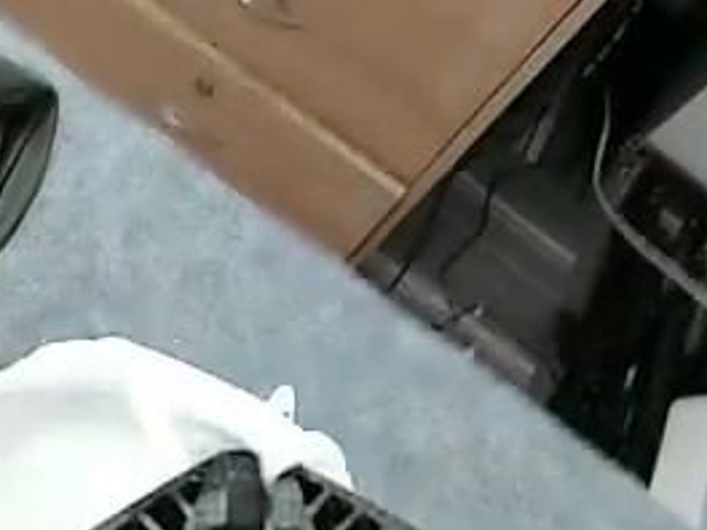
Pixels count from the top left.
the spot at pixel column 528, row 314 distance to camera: 1567 mm
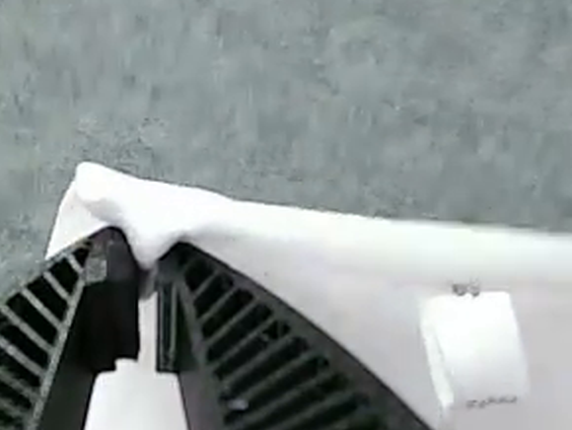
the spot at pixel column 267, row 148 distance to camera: 272 mm
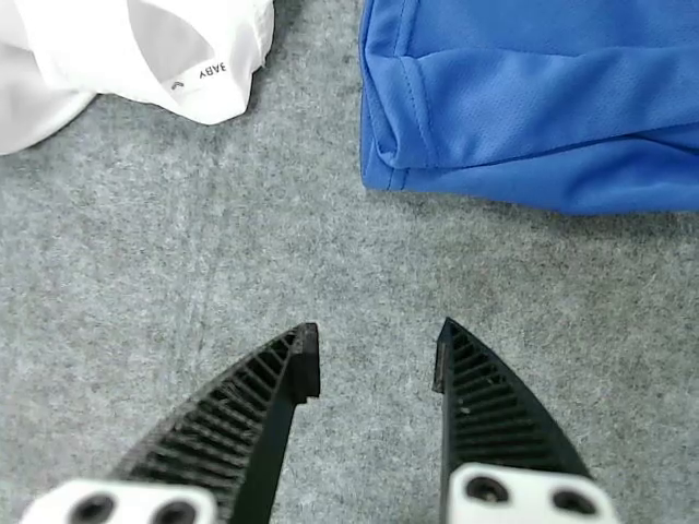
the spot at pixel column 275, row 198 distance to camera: 216 mm
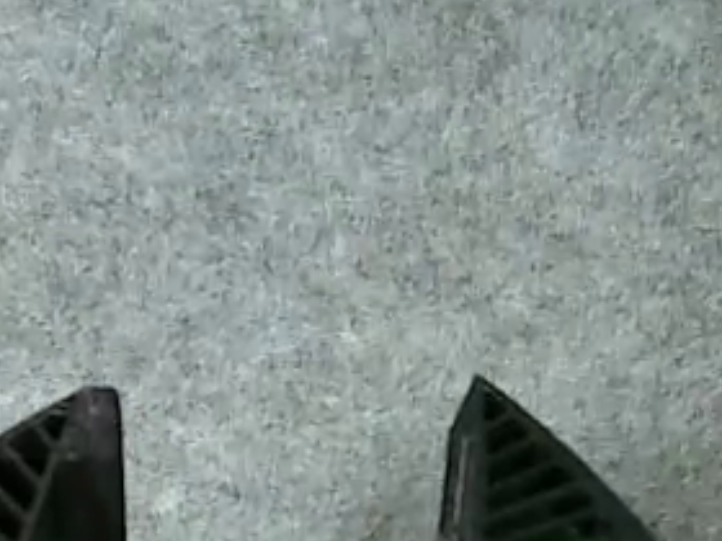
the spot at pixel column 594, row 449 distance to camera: 261 mm
